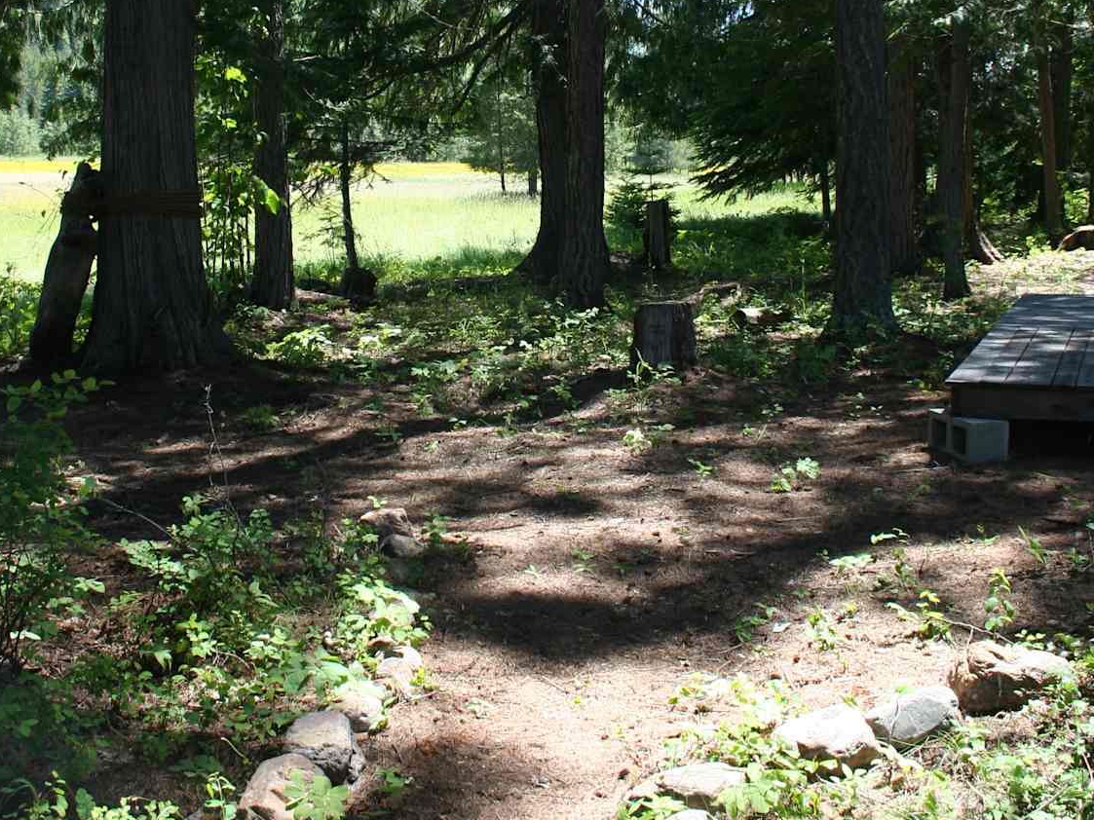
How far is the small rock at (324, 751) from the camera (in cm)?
391.8
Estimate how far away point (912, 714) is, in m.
3.75
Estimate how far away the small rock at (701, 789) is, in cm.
353.3
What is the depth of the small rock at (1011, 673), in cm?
385.2
